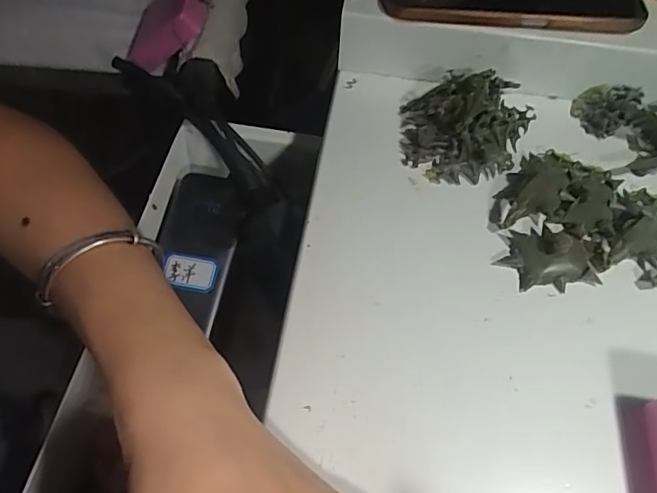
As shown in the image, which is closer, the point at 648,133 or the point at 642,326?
the point at 642,326

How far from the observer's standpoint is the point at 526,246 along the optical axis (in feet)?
0.90

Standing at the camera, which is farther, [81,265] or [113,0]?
[113,0]

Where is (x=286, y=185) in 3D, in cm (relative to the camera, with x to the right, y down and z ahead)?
(-3.0, -4.4, 35.9)

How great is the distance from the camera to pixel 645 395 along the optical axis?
23.8cm

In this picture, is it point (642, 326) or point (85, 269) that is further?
point (642, 326)

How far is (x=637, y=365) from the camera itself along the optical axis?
9.74 inches

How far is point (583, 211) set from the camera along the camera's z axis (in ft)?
0.95

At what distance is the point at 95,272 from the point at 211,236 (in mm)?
139

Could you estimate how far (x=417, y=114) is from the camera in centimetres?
32.2

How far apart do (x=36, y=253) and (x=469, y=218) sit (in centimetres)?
22.7

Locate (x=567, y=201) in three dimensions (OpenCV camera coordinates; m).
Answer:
(0.140, -0.026, 0.288)

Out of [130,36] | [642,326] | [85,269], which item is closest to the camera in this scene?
[85,269]

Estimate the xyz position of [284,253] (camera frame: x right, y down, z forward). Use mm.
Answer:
(-29, 5, 324)

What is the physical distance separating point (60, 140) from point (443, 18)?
0.778 feet

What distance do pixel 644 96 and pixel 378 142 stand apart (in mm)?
174

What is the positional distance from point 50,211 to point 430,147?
0.21m

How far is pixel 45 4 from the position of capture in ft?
1.80

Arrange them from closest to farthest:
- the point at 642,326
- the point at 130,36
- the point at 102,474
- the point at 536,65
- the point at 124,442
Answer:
the point at 124,442
the point at 642,326
the point at 102,474
the point at 536,65
the point at 130,36

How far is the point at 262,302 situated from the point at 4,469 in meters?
0.19

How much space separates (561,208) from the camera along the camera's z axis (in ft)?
0.94

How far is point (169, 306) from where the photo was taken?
0.21 meters

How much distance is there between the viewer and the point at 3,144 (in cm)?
25.0
